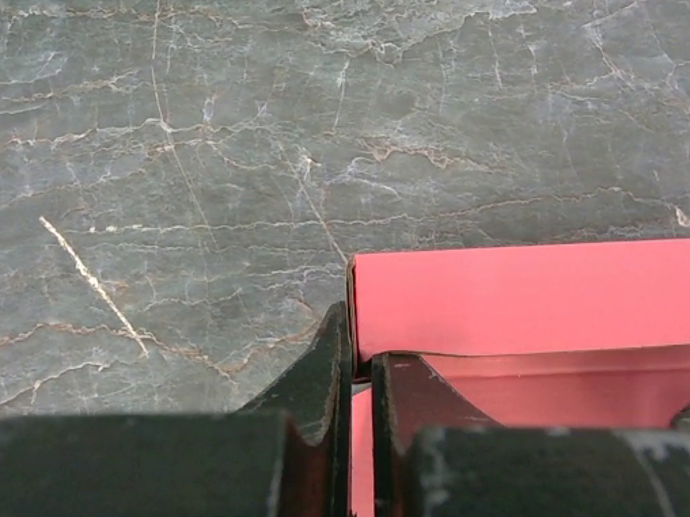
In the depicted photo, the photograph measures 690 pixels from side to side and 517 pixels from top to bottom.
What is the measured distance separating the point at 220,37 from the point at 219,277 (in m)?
0.10

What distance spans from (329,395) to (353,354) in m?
0.02

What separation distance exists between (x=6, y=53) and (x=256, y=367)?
0.17 m

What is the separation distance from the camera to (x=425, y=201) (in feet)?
0.65

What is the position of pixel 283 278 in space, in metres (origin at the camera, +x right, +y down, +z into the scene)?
(-0.022, 0.007, 0.195)

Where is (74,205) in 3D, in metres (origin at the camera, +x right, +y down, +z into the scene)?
(-0.103, -0.020, 0.207)

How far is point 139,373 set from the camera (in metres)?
0.19

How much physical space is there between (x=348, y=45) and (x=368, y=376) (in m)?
0.16

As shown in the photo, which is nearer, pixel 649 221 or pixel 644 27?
pixel 649 221

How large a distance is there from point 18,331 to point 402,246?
142 millimetres

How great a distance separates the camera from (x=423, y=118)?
20.7cm

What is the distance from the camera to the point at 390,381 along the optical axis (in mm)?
92

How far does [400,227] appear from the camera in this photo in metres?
0.20

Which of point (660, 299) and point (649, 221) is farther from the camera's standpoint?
point (649, 221)

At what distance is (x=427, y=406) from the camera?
83 millimetres

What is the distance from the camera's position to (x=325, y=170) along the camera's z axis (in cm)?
20.4

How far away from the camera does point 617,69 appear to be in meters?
0.21

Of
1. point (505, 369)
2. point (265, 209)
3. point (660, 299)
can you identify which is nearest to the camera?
point (660, 299)

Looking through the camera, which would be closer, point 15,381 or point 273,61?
point 15,381

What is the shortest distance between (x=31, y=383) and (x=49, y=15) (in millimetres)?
153

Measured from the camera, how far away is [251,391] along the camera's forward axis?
0.608ft

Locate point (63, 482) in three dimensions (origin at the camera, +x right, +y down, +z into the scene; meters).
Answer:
(-0.017, 0.013, 0.033)

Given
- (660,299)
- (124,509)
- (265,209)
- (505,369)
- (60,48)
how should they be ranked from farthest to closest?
(60,48) → (265,209) → (505,369) → (660,299) → (124,509)
